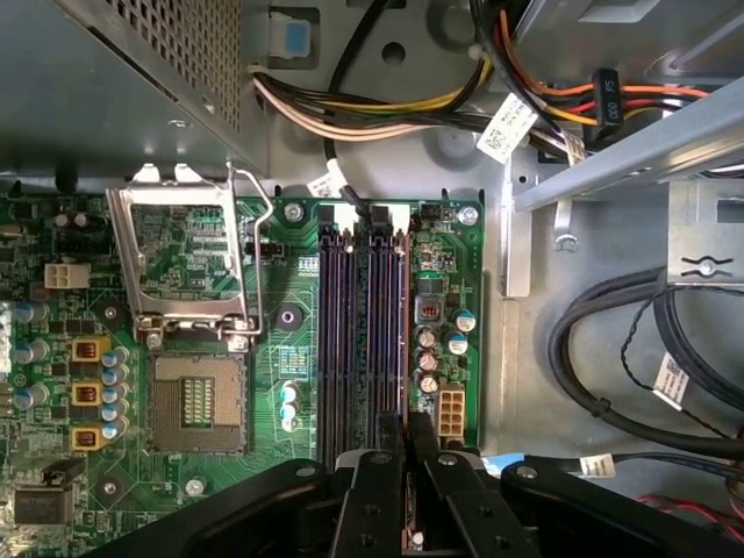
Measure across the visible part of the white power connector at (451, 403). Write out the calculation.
Actual span ≈ 2.1 cm
Edges: (451, 385), (451, 436)
Span in pixels = 436 - 385 = 51 px
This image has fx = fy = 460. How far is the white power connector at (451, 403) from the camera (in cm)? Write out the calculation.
Depth = focal length · actual span / span in pixels = 460 · 2.1 / 51 = 18.9 cm
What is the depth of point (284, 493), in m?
0.096
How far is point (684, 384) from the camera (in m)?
0.199
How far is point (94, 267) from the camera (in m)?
0.192
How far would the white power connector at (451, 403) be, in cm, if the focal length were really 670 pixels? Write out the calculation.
Depth = focal length · actual span / span in pixels = 670 · 2.1 / 51 = 27.6 cm
